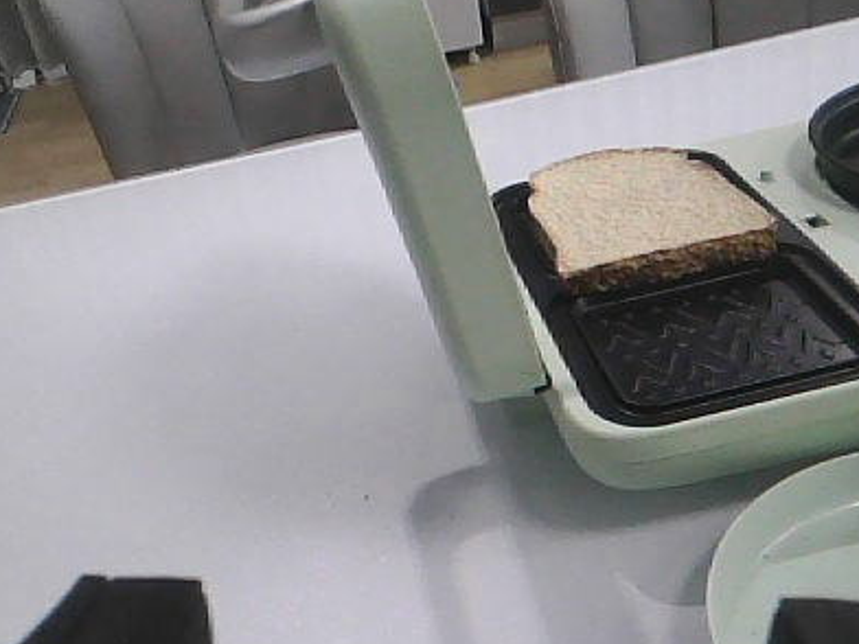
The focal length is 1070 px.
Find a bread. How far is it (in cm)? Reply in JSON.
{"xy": [625, 217], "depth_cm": 53.8}
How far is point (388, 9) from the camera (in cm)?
31.8
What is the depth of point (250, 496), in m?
0.52
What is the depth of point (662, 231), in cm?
52.1
